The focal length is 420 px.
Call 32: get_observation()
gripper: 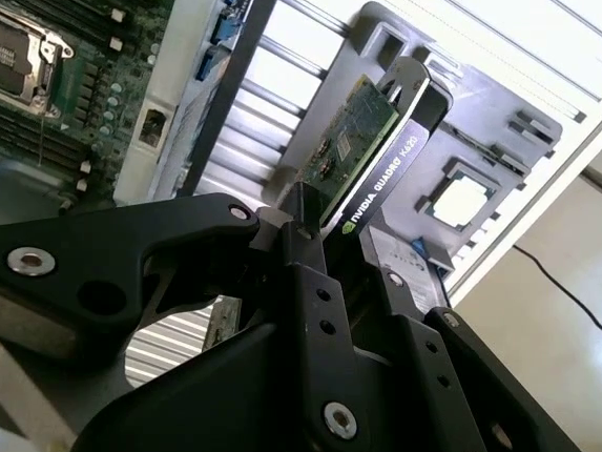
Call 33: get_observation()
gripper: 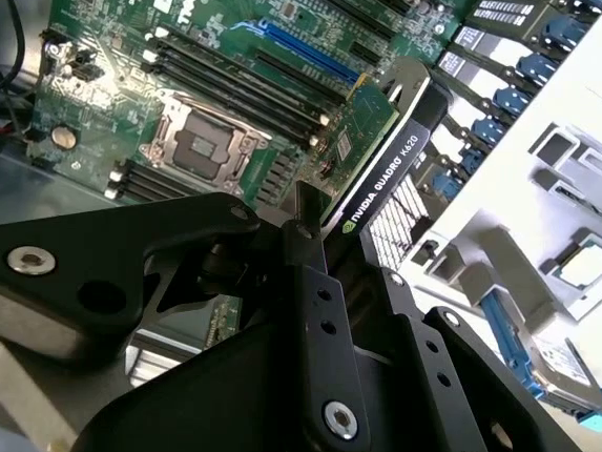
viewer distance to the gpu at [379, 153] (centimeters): 12.1
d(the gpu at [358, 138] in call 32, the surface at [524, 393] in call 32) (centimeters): 8.4
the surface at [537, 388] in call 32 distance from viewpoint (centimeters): 181.9
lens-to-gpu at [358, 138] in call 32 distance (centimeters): 13.2
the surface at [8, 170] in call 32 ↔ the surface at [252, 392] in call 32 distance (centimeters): 40.9
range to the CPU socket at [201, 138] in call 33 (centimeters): 37.3
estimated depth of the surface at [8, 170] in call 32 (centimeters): 37.8
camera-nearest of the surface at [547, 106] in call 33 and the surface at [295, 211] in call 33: surface at [295, 211] in call 33
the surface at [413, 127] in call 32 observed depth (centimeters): 12.1
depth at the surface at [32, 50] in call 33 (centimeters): 34.4
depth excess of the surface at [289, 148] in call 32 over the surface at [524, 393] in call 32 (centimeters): 30.5
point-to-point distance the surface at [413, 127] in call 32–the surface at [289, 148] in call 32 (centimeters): 28.2
